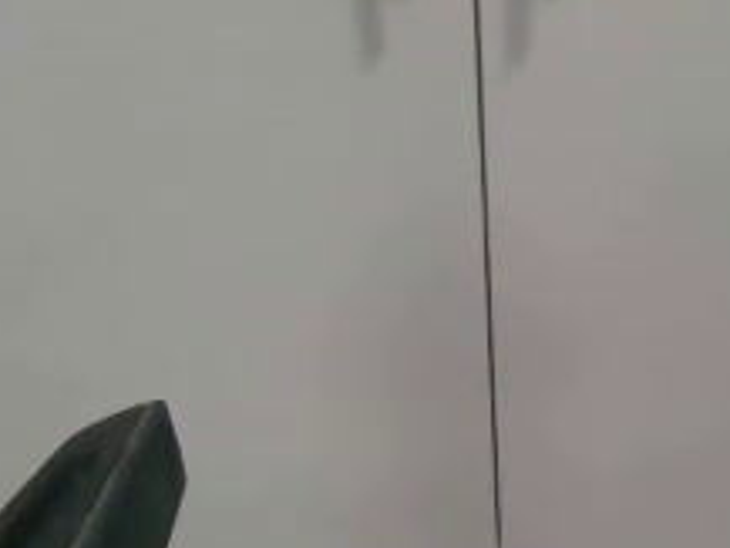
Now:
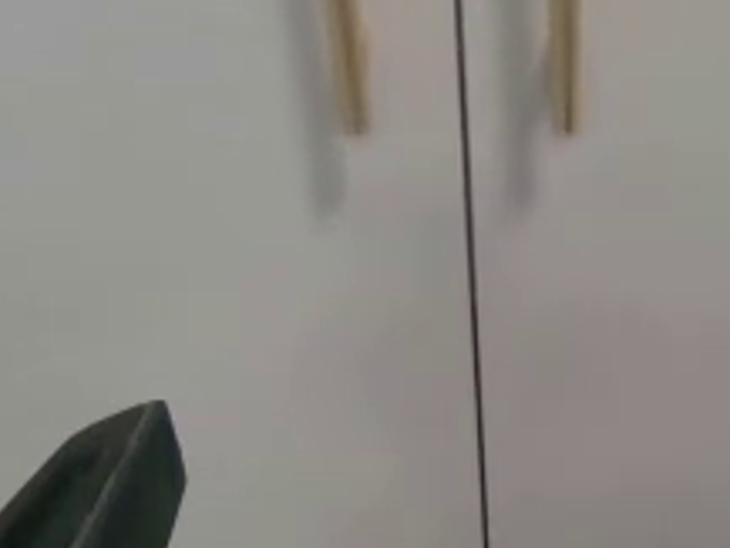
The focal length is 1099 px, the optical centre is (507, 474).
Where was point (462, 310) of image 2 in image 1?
[471, 144]
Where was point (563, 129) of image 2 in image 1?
out of view
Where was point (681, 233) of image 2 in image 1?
[639, 78]
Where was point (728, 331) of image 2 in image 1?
[678, 162]
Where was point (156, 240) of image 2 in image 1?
[236, 84]
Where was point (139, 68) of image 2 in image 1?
out of view
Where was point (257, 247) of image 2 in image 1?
[314, 89]
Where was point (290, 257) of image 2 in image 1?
[339, 98]
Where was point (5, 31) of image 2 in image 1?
out of view
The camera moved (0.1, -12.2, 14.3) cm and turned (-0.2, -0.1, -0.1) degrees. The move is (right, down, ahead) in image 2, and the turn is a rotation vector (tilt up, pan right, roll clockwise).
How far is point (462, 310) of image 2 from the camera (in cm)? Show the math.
In image 1: (471, 144)
Lens distortion: small
Without the rotation = (471, 144) rotated by (0.2, 0.1, 0.1) degrees = (473, 140)
Parallax in y = 140 - 310 = -170 px
Pixels from centre = 140 - 474 = -334 px
Depth = (focal length * move down - pixels from centre * move ahead) / parallax = (1099 * (-12.2) - (-334) * 14.3) / (-170) = (-13407.8 - (-4776.2)) / (-170) = -8631.6 / (-170) = 50.8 cm
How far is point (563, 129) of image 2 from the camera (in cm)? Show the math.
In image 1: out of view, so can't triangulate
Depth: about 42.7 cm
